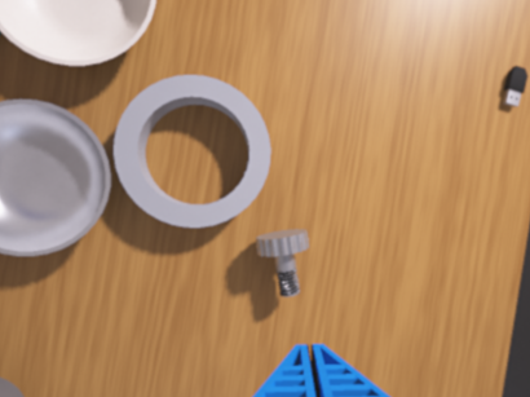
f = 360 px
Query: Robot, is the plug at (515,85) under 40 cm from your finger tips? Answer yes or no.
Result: yes
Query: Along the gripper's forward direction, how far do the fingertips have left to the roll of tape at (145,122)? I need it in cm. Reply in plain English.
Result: The forward offset of the roll of tape at (145,122) from the gripper's fingertips along the approach axis is 12.6 cm.
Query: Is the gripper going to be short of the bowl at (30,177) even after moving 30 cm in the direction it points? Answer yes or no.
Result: no
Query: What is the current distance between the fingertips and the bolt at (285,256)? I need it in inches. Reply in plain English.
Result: From the end effector fingertips to the bolt at (285,256) it is 5.0 in.
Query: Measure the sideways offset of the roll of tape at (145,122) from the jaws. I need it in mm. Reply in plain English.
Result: The left/right displacement of the roll of tape at (145,122) relative to the tool tip is 102 mm left.
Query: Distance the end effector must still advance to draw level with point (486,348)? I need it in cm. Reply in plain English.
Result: The approach-axis offset between the TCP and point (486,348) is 17.1 cm.
